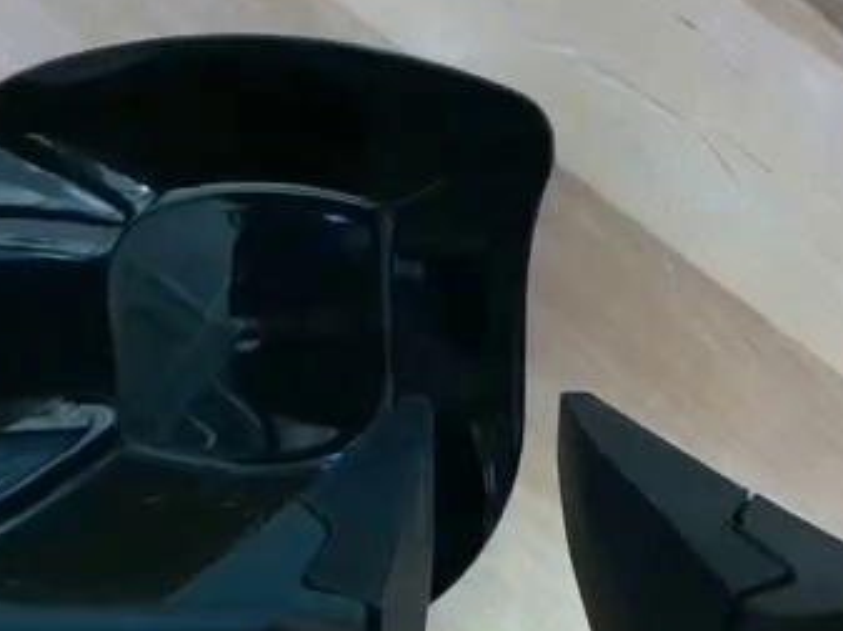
fingertip-to-black dish at pixel (193, 304) displacement (centimeters) = 4.5 left, then 1.5 up, then 1.3 forward
